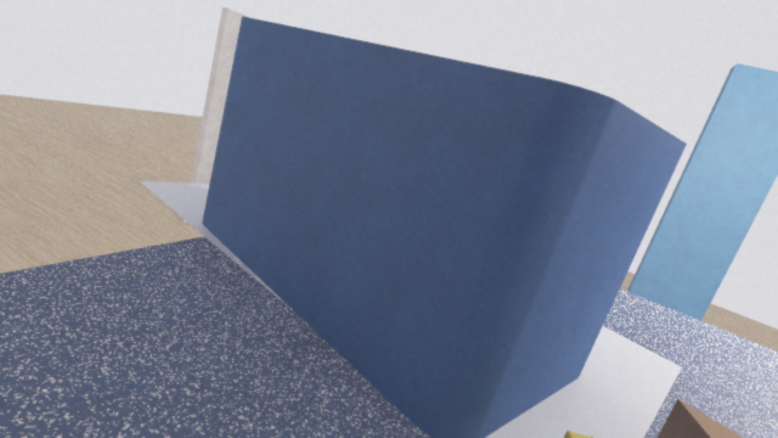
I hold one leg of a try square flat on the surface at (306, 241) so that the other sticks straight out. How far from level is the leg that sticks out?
0°
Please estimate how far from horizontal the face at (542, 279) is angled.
90°
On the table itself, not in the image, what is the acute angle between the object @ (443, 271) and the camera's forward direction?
49°
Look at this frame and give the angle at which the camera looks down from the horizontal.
15°
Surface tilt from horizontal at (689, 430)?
90°
